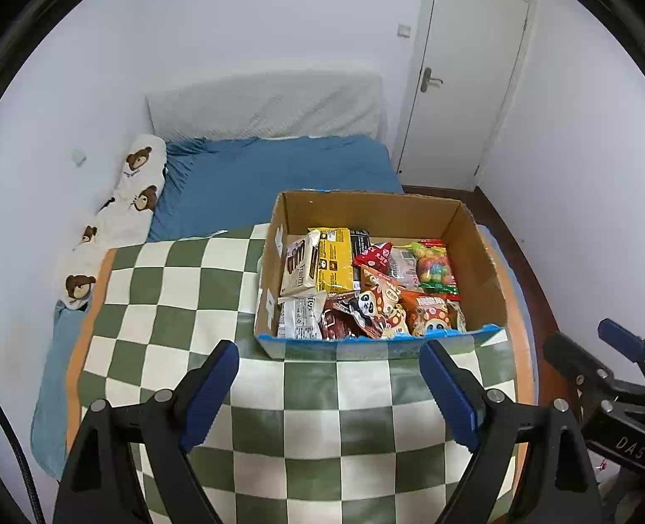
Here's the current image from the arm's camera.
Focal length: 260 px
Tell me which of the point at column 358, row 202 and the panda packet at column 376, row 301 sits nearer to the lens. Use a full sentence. Measured from the camera, the closer of the point at column 358, row 202 and the panda packet at column 376, row 301 is the panda packet at column 376, row 301.
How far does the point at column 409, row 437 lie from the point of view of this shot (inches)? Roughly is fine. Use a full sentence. Seen from the camera, the point at column 409, row 437 lies at a depth of 12 inches.
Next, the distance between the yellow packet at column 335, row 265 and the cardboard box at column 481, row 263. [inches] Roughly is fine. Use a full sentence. The segment joining the yellow packet at column 335, row 265 and the cardboard box at column 481, row 263 has a length of 10 inches.
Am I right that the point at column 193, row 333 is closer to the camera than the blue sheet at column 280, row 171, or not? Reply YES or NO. YES
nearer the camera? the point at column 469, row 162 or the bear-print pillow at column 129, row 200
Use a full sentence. Of the point at column 469, row 162 and the bear-print pillow at column 129, row 200, the lower depth value goes to the bear-print pillow at column 129, row 200.
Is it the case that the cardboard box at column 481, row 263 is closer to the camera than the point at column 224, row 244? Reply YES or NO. YES
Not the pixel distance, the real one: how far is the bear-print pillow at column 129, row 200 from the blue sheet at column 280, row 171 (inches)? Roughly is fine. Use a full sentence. Between the bear-print pillow at column 129, row 200 and the blue sheet at column 280, row 171, the distance is 33 inches.
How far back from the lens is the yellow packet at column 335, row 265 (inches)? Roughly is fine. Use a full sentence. Seen from the camera, the yellow packet at column 335, row 265 lies at a depth of 17 inches.
